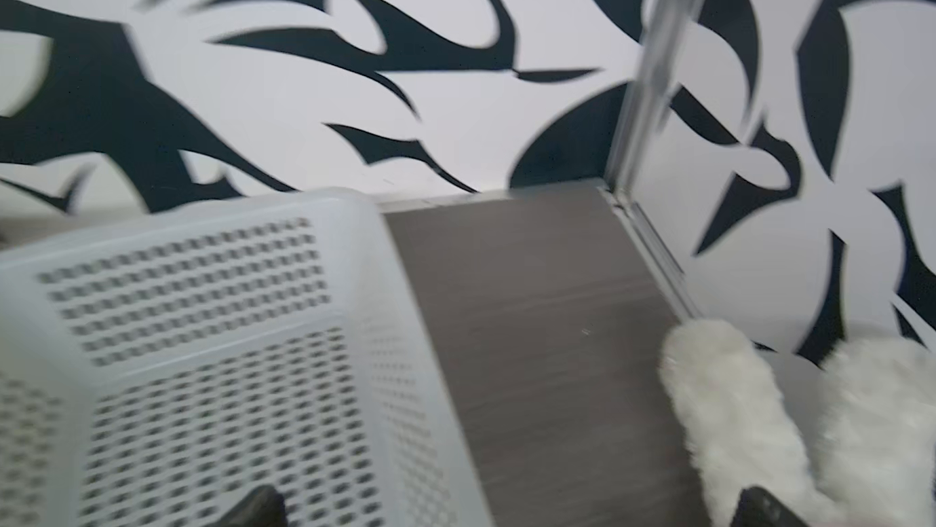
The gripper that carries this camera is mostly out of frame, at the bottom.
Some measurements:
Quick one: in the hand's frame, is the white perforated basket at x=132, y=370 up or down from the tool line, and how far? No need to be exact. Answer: Down by 0.14 metres
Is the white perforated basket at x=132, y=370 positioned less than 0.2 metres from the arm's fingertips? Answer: No
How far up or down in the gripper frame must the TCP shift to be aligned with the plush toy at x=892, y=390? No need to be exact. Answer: Down by 0.11 metres
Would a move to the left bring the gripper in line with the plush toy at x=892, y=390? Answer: No
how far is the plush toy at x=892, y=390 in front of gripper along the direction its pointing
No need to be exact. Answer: 0.16 metres
